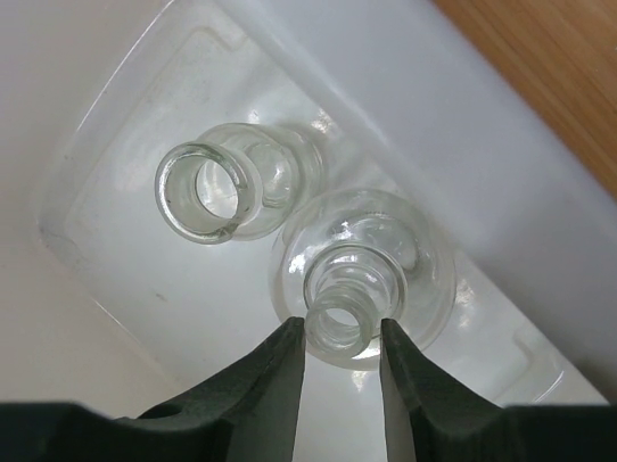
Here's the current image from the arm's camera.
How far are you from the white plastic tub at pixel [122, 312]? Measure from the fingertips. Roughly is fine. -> Around 18 centimeters.
